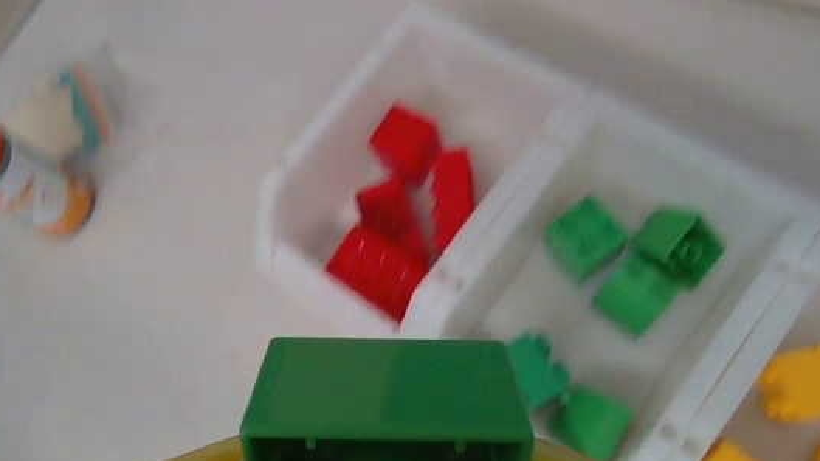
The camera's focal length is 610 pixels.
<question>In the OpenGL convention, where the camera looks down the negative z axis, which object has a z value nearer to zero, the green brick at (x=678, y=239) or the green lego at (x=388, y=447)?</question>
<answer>The green lego</answer>
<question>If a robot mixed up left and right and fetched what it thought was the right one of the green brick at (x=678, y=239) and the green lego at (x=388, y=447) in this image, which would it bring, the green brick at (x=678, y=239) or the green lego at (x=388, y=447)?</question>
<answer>The green lego</answer>
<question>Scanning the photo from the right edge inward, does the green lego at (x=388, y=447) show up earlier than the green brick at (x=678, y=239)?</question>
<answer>No</answer>
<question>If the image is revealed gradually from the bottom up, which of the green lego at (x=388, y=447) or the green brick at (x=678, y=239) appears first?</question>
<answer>The green lego</answer>
